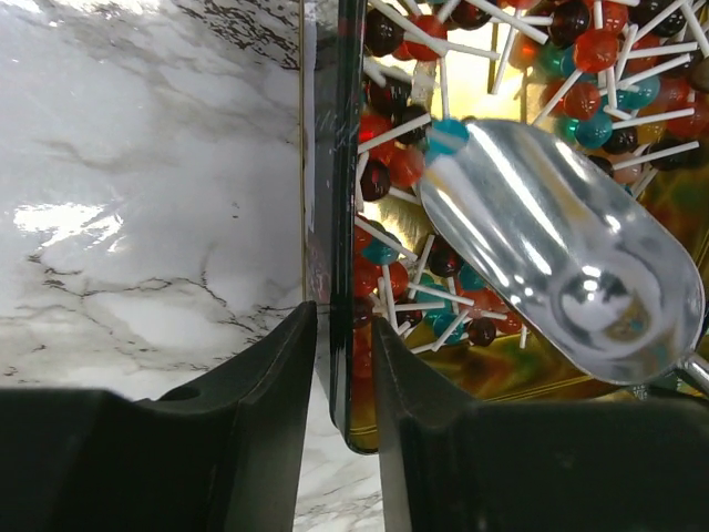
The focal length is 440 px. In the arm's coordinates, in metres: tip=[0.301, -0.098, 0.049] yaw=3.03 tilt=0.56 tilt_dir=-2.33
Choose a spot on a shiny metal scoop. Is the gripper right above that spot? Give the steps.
Shiny metal scoop: pixel (552, 233)
Going straight down, the gripper lands at: (338, 326)
Error right in the picture ≈ 0.072 m
Error up in the picture ≈ 0.029 m
Picture right, in the arm's axes = (cos(yaw), sin(yaw)) = (cos(3.03), sin(3.03)) = (-0.994, 0.111)
Picture up, in the arm's axes = (-sin(yaw), cos(yaw)) = (-0.111, -0.994)
Move = error right × picture right + error up × picture up = 0.072 × (-0.994, 0.111) + 0.029 × (-0.111, -0.994) = (-0.075, -0.021) m
Goal = tip + move = (0.301, -0.098) + (-0.075, -0.021) = (0.226, -0.119) m
Length of the move = √((-0.075)² + (-0.021)²) = 0.078 m
Lined up (within 0.02 m)? 0.078 ≥ 0.02, so no
